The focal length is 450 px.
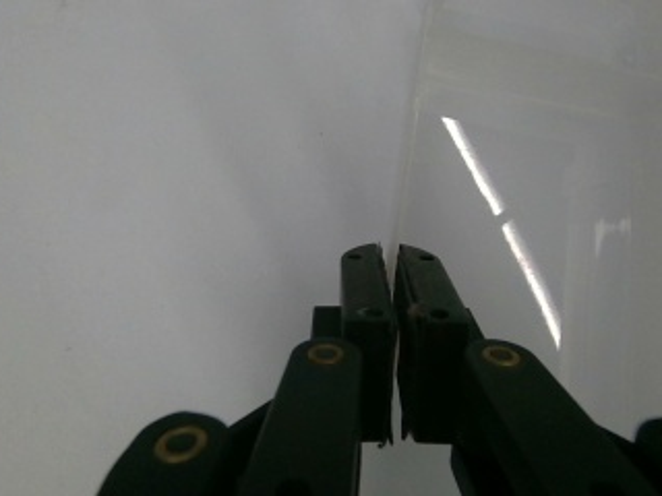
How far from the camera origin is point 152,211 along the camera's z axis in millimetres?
125

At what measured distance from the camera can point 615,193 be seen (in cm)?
10.5

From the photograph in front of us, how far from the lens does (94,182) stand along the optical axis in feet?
0.410

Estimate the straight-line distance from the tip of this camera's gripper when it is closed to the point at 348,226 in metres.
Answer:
0.025

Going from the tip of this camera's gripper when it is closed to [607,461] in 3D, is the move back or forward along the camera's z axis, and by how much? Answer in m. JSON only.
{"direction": "back", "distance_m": 0.062}

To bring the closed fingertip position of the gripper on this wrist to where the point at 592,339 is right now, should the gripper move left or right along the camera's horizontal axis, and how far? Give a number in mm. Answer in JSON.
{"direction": "right", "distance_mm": 46}

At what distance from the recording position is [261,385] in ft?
0.391

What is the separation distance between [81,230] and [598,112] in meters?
0.138

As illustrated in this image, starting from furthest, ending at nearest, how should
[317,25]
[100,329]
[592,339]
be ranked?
[317,25]
[100,329]
[592,339]

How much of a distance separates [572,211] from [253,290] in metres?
0.083

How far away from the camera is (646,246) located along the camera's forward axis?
0.101m

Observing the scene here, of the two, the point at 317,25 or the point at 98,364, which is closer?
the point at 98,364

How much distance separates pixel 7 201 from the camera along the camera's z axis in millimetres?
121

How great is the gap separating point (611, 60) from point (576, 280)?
62mm

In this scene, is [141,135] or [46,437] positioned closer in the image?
[46,437]

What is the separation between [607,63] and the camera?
0.116 metres

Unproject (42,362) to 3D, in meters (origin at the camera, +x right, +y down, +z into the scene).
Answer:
(-0.072, 0.029, 0.113)

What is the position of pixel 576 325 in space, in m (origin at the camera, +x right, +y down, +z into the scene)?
(0.054, 0.017, 0.097)

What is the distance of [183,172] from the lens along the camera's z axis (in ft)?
0.424

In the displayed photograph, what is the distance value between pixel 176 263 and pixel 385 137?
0.073 meters

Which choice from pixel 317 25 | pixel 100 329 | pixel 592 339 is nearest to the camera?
pixel 592 339

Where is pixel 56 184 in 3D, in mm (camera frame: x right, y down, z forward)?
(-75, -17, 124)

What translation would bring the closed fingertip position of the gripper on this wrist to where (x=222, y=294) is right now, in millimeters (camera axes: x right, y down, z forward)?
(-41, 6, 11)

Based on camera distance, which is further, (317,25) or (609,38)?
(317,25)

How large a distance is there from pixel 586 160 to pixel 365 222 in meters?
0.060

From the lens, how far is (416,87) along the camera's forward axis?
0.132 m

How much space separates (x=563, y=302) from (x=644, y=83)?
0.066 metres
